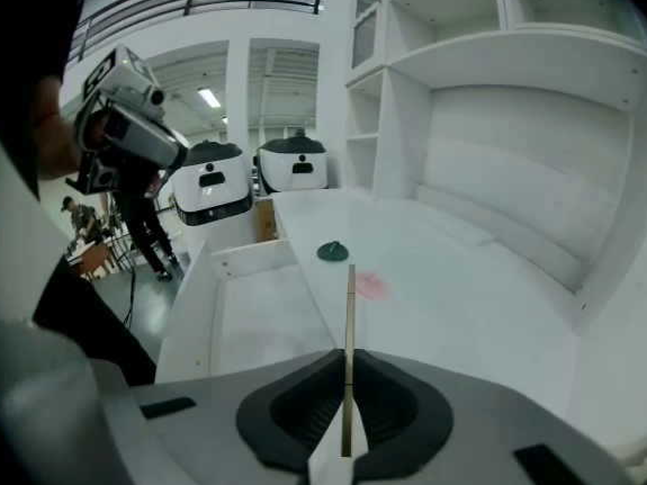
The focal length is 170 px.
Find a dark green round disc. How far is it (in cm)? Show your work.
Location: (332, 251)
Edges: (317, 251), (348, 251)
Size in the image = 348 − 317 = 31 px
Actual size ≈ 5.3 cm
Distance = focal length × actual size ÷ size in the image = 170 × 5.3 ÷ 31 = 29.1 cm
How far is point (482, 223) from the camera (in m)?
0.477
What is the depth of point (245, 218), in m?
1.091
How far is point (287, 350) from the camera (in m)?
0.275
